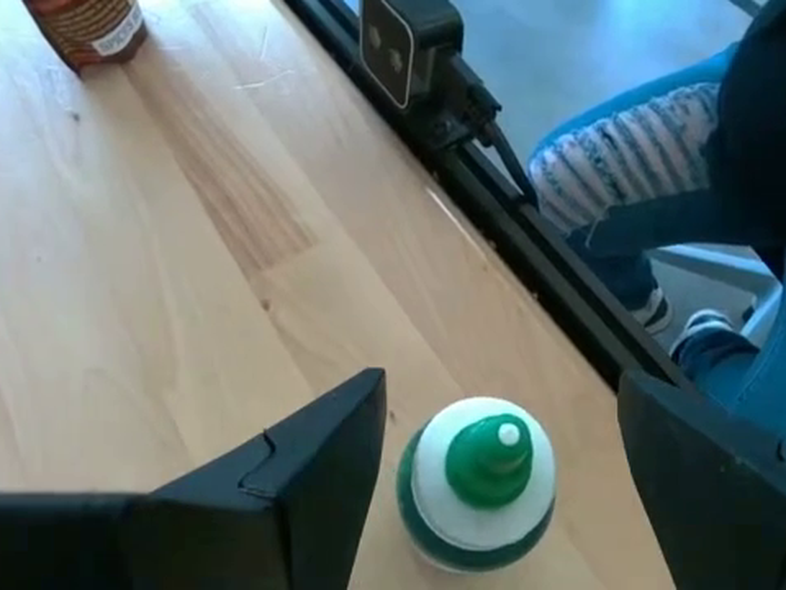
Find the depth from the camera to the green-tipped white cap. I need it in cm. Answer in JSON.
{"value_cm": 9.1}
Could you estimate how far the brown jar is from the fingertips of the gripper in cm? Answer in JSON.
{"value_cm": 27.7}
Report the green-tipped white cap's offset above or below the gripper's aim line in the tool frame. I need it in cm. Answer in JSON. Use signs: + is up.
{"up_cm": -0.4}
